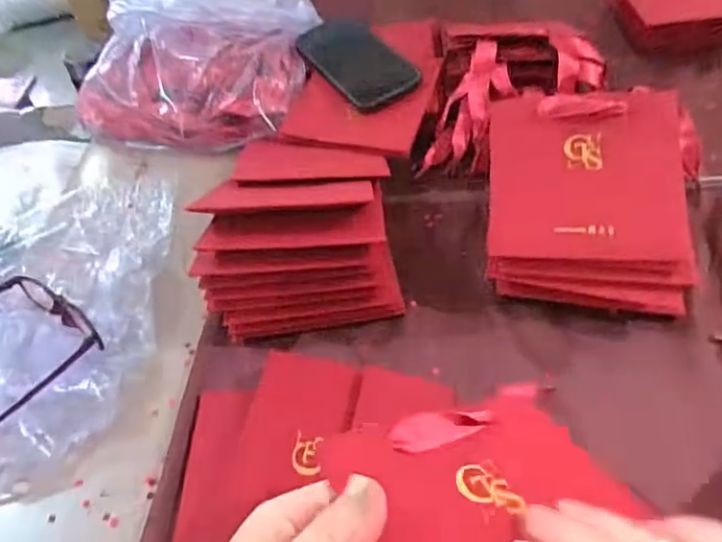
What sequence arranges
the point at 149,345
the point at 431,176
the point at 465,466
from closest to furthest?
the point at 465,466 < the point at 149,345 < the point at 431,176

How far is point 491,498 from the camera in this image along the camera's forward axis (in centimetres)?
26.7

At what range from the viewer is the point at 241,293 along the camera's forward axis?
0.44 meters

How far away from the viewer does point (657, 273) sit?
433mm

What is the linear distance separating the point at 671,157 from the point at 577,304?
0.13 metres

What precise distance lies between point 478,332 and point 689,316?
0.16 m

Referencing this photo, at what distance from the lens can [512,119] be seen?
17.90 inches

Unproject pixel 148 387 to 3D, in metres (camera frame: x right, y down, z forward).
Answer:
(-0.165, 0.089, 0.432)

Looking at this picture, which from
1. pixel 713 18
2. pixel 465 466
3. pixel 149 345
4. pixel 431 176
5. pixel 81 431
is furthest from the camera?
pixel 713 18

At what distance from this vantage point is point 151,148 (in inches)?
24.73

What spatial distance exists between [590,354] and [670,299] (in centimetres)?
7.7

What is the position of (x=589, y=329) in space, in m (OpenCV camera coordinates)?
(0.179, 0.045, 0.444)

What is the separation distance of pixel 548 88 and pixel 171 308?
16.27 inches

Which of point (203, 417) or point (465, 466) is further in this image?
point (203, 417)

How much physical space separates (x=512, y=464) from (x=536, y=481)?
1.3 cm

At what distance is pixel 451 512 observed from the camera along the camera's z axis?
25.7 cm

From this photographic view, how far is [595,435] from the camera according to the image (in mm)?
383

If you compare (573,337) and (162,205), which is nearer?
(573,337)

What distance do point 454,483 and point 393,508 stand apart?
1.42 inches

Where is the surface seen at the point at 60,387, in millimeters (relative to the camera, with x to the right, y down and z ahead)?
(-213, 82, 396)

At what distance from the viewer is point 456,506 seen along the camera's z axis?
261 mm

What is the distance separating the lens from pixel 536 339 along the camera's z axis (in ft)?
1.44
